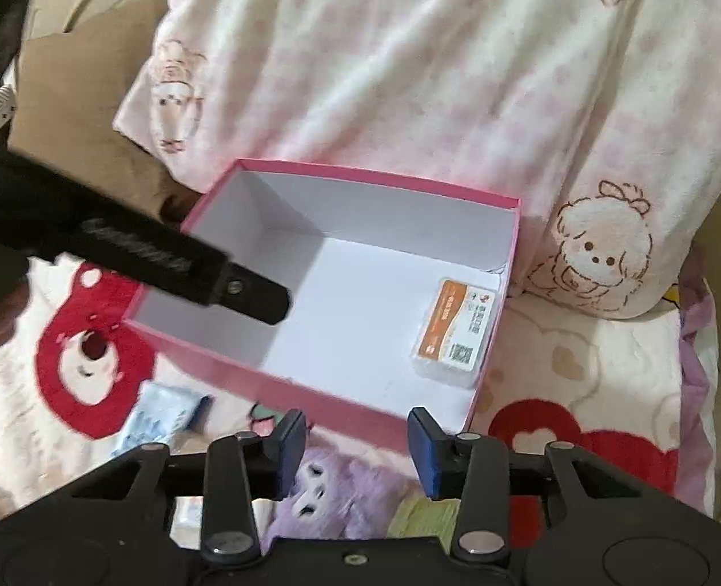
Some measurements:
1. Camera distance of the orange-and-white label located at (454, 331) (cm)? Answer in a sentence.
The z-distance from the camera to the orange-and-white label located at (454, 331) is 33.8 cm.
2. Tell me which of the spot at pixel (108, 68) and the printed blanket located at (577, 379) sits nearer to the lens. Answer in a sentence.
Of the spot at pixel (108, 68) and the printed blanket located at (577, 379), the shallower in depth is the printed blanket located at (577, 379).
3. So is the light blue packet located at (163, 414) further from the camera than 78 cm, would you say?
nope
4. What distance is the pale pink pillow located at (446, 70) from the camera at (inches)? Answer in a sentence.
The pale pink pillow located at (446, 70) is at a depth of 13.1 in.
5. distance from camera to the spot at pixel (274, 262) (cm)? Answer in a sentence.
From where the picture was taken, the spot at pixel (274, 262) is about 45.7 cm away.
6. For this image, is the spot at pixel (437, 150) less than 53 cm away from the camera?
yep
